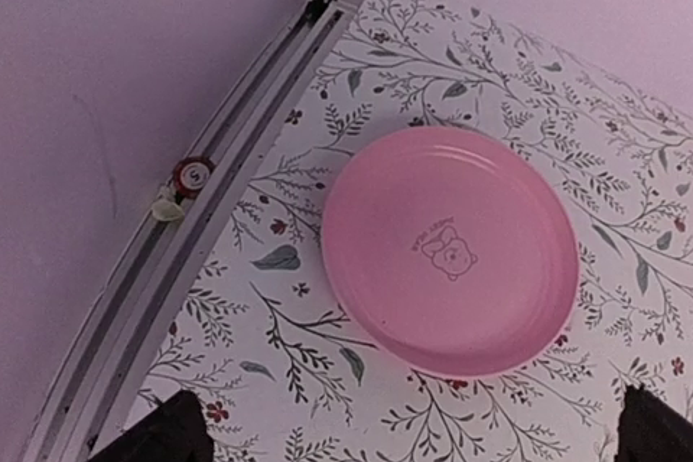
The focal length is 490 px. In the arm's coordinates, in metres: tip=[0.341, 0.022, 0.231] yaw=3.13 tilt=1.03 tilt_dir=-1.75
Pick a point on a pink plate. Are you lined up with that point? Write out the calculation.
Pink plate: pixel (452, 257)
Going straight down, the gripper lands at: (319, 442)
Gap right in the picture: about 0.090 m
Gap up in the picture: about 0.137 m
Picture right, in the arm's axes = (cos(yaw), sin(yaw)) = (cos(3.13), sin(3.13)) = (-1.000, 0.012)
Picture up, in the arm's axes = (-sin(yaw), cos(yaw)) = (-0.012, -1.000)
Move = gap right * picture right + gap up * picture up = 0.090 * (-1.000, 0.012) + 0.137 * (-0.012, -1.000) = (-0.092, -0.136) m
Target = tip + move = (0.341, 0.022) + (-0.092, -0.136) = (0.249, -0.114) m
Distance to move = sqrt((-0.092)^2 + (-0.136)^2) = 0.164 m
Lined up (within 0.02 m)? 0.164 >= 0.02, so no
